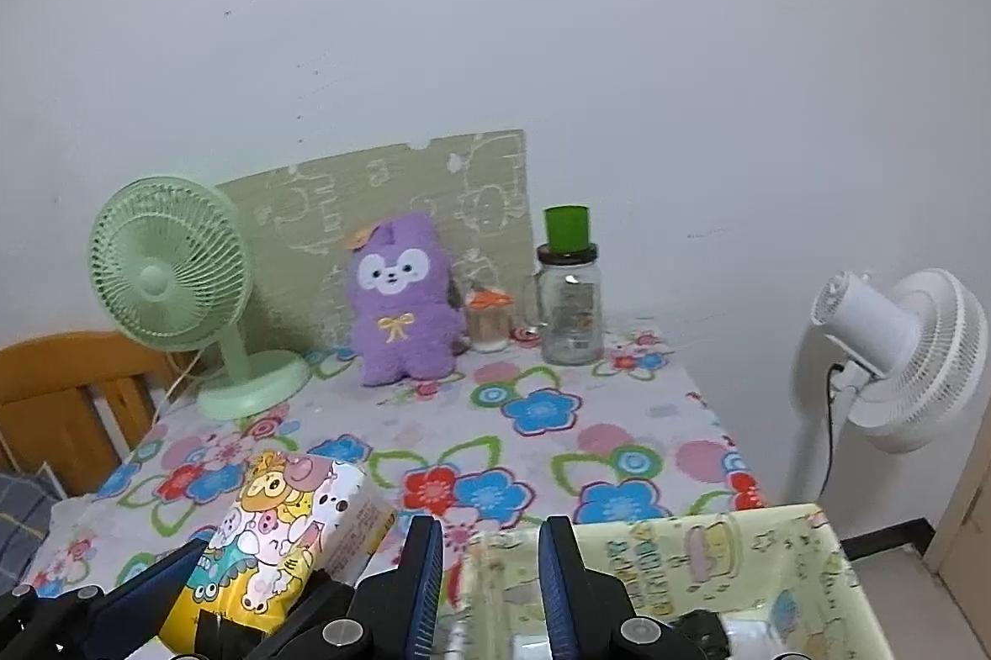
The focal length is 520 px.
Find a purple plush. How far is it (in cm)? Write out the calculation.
Position in the image: (405, 329)
Edges: (350, 303), (447, 293)
Size in pixels = sqrt((447 - 350)^2 + (303 - 293)^2) = 98 px
Real size: about 12.4 cm
Depth = focal length * real size / size in pixels = 520 * 12.4 / 98 = 65.8 cm
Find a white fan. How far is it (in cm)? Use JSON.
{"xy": [914, 344], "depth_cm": 53.6}
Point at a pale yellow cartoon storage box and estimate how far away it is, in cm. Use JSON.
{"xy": [779, 583], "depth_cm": 26.1}
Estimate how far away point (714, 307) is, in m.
0.735
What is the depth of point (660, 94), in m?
0.583
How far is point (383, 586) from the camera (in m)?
0.094
